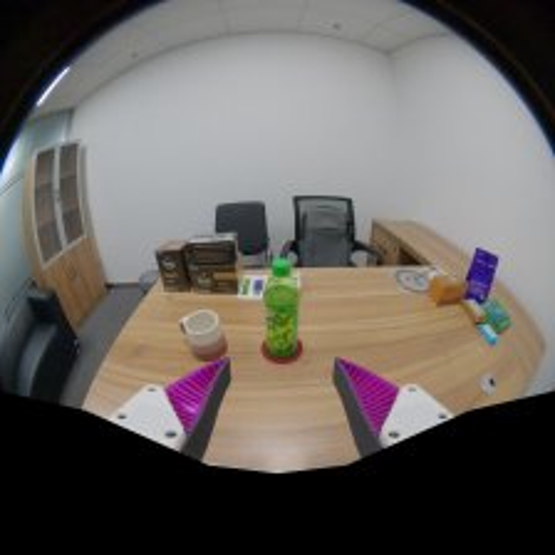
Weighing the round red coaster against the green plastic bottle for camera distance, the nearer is the green plastic bottle.
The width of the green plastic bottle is 49mm.
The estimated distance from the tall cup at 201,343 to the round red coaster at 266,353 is 133mm.
